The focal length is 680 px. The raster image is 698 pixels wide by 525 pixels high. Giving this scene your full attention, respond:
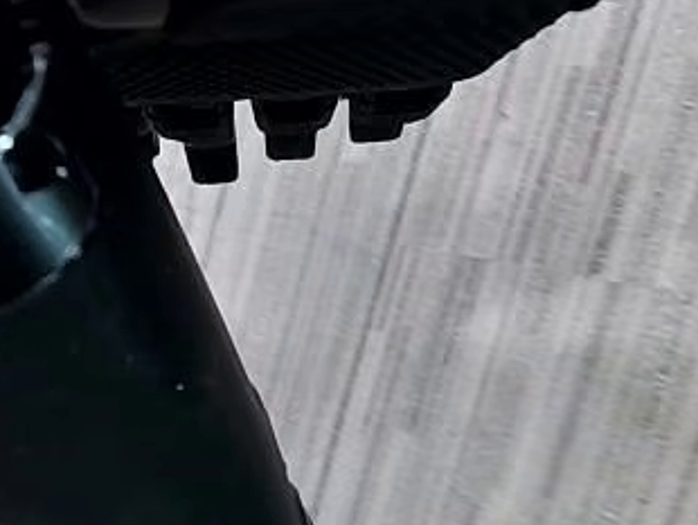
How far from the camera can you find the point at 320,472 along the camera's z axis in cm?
73.2

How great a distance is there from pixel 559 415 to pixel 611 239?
154 millimetres

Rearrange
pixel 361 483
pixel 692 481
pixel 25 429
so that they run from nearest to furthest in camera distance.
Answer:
pixel 25 429 → pixel 692 481 → pixel 361 483

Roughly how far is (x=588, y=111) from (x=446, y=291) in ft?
0.641

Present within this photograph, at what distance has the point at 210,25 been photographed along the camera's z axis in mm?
69

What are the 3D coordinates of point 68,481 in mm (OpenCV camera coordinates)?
(-29, 23, 65)

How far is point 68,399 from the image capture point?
2.46 inches

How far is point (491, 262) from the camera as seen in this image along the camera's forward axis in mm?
680

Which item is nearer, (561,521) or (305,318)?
(561,521)

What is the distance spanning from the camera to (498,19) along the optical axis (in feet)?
0.242

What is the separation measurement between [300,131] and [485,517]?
58.3 centimetres

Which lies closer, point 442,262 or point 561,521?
point 561,521

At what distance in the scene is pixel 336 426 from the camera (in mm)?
734

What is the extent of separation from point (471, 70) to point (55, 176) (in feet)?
0.158

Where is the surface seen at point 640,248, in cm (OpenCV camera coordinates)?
(23.1, -0.8, 61.6)

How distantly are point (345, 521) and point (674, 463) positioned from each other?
12.04 inches

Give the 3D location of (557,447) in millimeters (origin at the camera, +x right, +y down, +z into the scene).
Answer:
(174, 159, 613)

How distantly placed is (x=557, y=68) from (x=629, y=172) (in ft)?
0.399

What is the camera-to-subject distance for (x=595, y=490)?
23.23 inches

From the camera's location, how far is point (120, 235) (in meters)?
0.064

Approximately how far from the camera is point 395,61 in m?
0.079

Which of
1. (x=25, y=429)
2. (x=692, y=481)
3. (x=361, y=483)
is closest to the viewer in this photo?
(x=25, y=429)

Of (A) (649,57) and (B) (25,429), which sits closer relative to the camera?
(B) (25,429)
